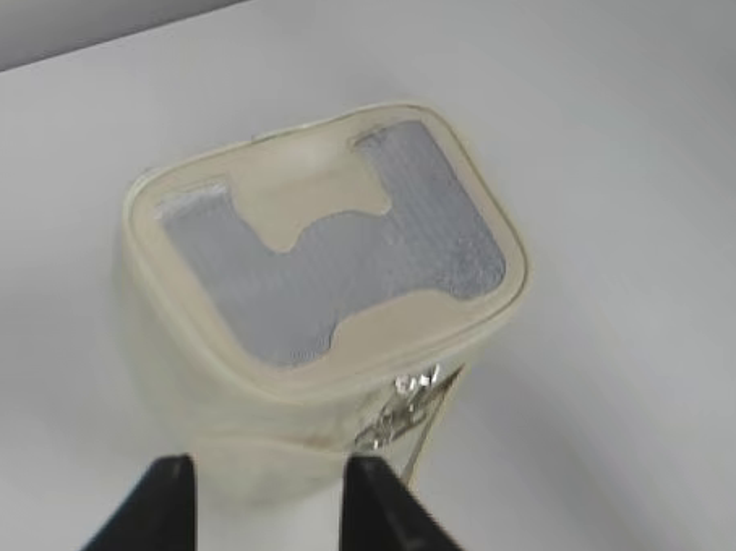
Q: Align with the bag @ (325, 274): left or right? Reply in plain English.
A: To line up with the bag @ (325, 274), the gripper must shift right.
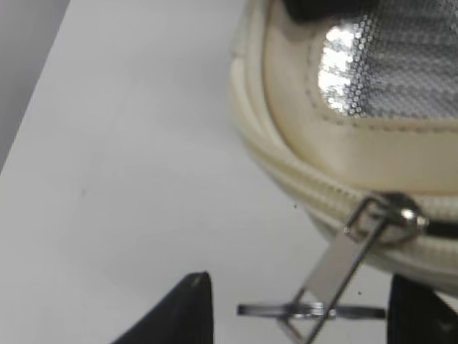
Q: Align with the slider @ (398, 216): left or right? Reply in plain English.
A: To line up with the slider @ (398, 216), the gripper must shift right.
